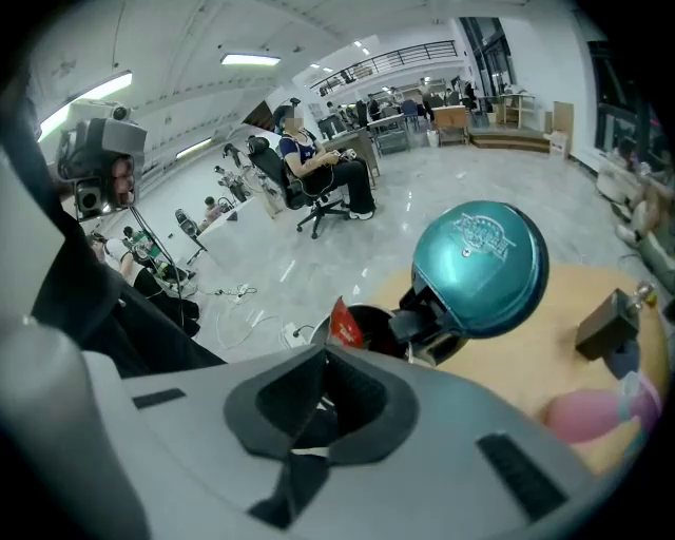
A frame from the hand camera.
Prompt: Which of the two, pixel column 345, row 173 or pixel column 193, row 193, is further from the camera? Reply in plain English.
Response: From the camera's viewpoint, the farther of pixel column 345, row 173 and pixel column 193, row 193 is pixel column 193, row 193.

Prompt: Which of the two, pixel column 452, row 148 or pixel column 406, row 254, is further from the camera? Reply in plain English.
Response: From the camera's viewpoint, the farther of pixel column 452, row 148 and pixel column 406, row 254 is pixel column 452, row 148.

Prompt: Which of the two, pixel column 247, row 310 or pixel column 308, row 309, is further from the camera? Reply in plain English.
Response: From the camera's viewpoint, the farther of pixel column 247, row 310 and pixel column 308, row 309 is pixel column 247, row 310.

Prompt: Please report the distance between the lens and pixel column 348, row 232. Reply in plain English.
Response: In this image, the depth of pixel column 348, row 232 is roughly 4.9 feet.

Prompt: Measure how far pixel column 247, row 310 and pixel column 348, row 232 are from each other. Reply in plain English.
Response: Straight-line distance, pixel column 247, row 310 to pixel column 348, row 232: 3.9 feet.

